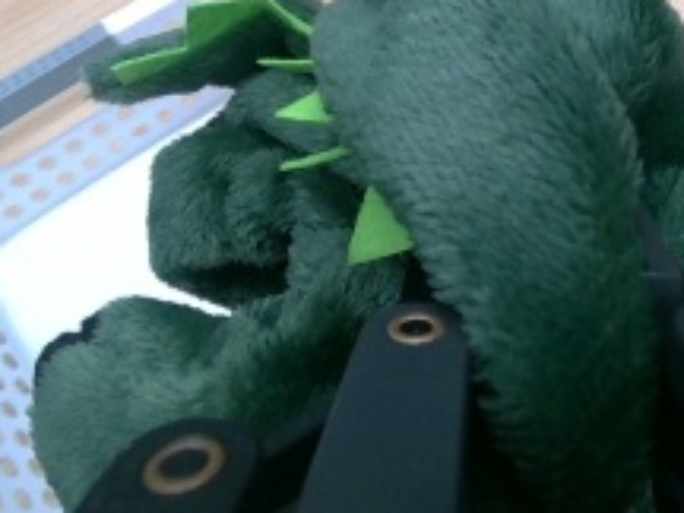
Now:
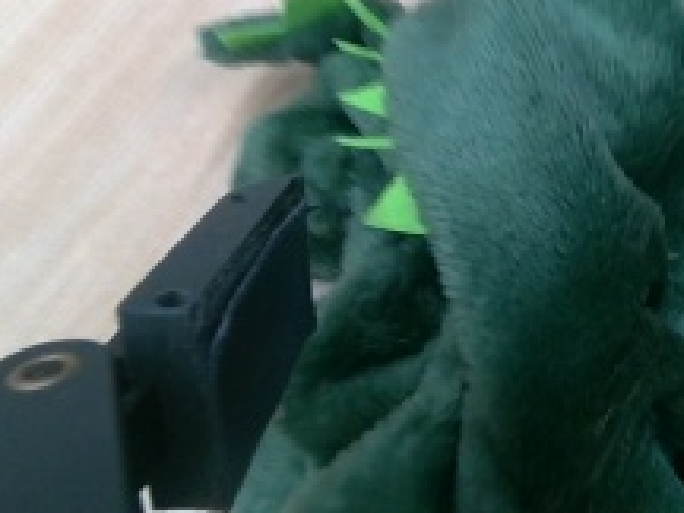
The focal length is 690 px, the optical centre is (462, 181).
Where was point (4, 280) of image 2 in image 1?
hidden
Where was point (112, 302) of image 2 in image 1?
hidden
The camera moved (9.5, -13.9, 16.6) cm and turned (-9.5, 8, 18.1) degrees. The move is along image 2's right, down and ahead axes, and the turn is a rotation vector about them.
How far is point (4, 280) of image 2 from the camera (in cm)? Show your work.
In image 1: hidden, so can't triangulate
Depth by eye ≈ 18.7 cm
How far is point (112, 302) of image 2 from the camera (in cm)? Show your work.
In image 1: hidden, so can't triangulate
Depth by eye ≈ 18.4 cm
